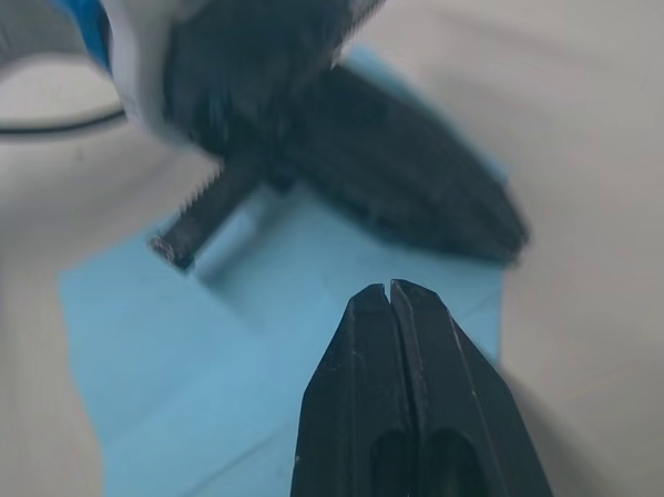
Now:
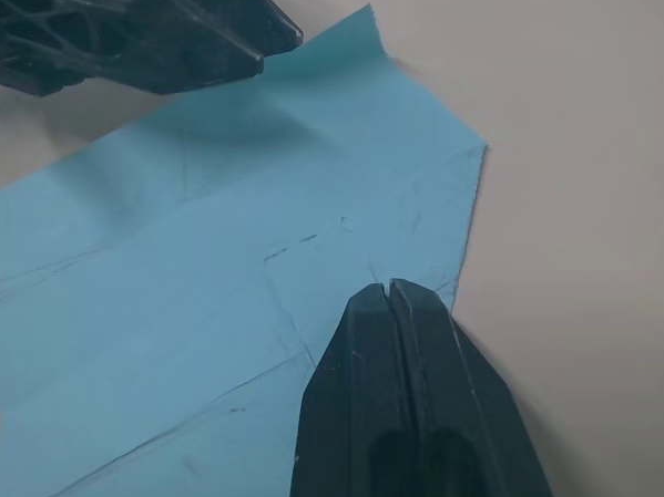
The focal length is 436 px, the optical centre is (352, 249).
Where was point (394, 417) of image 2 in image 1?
on the gripper
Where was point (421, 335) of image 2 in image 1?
on the gripper
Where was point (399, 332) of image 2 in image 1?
on the gripper
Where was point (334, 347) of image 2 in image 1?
on the gripper
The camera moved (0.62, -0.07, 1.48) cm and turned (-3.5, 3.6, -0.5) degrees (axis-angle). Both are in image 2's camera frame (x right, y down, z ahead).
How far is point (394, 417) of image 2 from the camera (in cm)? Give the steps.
Same point in image 1: it moves with the camera, so can't triangulate
Depth: about 6.0 cm
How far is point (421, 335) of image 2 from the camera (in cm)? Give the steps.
Same point in image 1: it moves with the camera, so can't triangulate
Depth: about 7.1 cm
